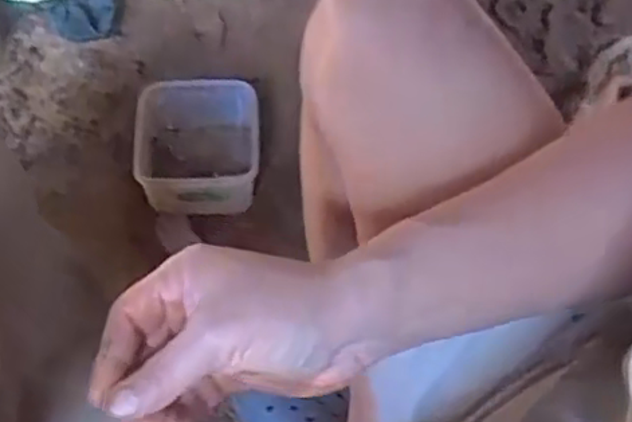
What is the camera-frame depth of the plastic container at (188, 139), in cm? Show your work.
Edges: (195, 79), (195, 216)
True span parallel to the image plane ≈ 15.4 cm
Span in the image = 216 - 79 = 137 px
Focal length ≈ 780 px
Distance from the camera = focal length × true span / span in the image = 780 × 15.4 / 137 = 87.7 cm
